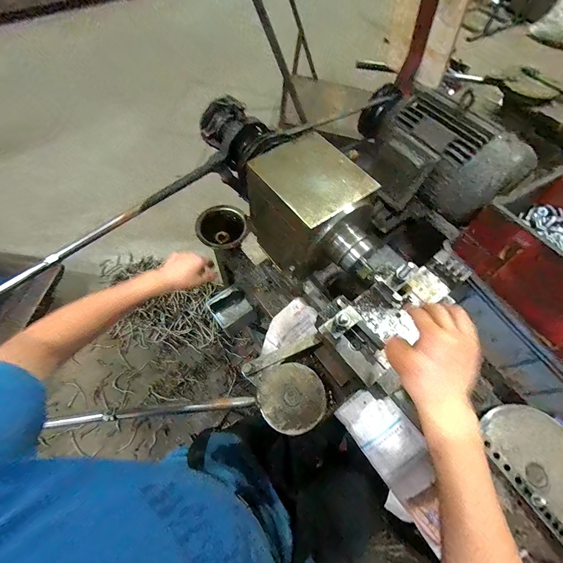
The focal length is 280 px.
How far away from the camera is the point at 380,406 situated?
55.3 cm

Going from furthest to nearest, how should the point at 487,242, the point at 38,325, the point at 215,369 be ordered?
1. the point at 215,369
2. the point at 487,242
3. the point at 38,325

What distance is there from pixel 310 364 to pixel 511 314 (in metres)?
0.41

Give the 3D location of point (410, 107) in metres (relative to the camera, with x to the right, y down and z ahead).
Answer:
(0.284, -0.384, 0.617)

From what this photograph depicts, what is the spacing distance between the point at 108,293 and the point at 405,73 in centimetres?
95.7

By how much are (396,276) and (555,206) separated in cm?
44.7

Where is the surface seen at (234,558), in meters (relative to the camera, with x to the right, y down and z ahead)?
(-0.048, 0.285, 0.288)

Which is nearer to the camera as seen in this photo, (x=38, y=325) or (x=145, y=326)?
(x=38, y=325)

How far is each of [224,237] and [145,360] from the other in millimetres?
863

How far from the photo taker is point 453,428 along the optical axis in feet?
0.90

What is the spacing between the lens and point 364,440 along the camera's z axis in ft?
1.79

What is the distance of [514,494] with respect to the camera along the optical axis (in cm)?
40.6

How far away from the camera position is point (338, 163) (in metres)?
0.48

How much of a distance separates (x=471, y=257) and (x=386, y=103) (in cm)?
42.5

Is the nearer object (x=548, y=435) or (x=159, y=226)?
(x=548, y=435)

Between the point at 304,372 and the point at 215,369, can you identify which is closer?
the point at 304,372

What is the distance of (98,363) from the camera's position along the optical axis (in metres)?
1.25

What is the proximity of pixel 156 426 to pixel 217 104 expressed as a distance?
1.20 meters

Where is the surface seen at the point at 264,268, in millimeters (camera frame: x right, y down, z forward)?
(-44, -33, 713)

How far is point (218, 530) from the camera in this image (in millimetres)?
305

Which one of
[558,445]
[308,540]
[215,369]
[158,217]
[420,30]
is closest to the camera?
[558,445]

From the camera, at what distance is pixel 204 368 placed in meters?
1.29

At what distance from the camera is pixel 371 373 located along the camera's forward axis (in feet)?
1.39
